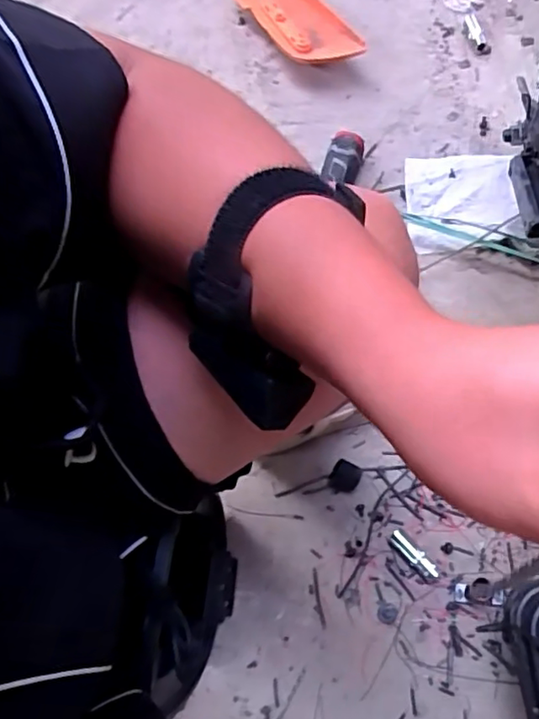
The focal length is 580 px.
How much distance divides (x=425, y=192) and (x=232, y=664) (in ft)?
2.499

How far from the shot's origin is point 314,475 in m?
0.810

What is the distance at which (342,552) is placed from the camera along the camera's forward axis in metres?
0.758

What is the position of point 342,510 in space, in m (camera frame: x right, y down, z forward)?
(0.108, 0.211, 0.782)

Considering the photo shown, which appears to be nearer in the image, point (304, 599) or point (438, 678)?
point (438, 678)

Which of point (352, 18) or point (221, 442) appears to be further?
point (352, 18)

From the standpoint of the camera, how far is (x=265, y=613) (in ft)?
2.493

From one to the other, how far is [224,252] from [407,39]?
1.013m

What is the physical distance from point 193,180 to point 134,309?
103 mm

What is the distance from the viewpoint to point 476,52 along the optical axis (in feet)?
3.365

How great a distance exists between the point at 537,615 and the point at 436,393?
0.502 metres

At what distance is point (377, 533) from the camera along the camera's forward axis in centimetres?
75.4

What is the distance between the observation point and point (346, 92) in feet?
3.458

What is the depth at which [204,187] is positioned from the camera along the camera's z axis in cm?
28.0

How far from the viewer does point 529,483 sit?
15.4 centimetres

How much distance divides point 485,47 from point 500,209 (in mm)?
347

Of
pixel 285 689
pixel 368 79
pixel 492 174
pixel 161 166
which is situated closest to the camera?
pixel 161 166

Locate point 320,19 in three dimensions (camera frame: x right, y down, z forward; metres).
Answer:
(0.107, -0.591, 1.070)

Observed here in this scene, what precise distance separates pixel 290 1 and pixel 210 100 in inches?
37.75

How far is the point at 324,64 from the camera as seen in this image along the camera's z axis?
1.063 m

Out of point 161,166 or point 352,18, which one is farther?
point 352,18

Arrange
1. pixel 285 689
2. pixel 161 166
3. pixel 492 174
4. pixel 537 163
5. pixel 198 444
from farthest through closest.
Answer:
pixel 492 174, pixel 285 689, pixel 537 163, pixel 198 444, pixel 161 166

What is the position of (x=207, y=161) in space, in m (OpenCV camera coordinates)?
(-0.023, -0.087, 0.280)
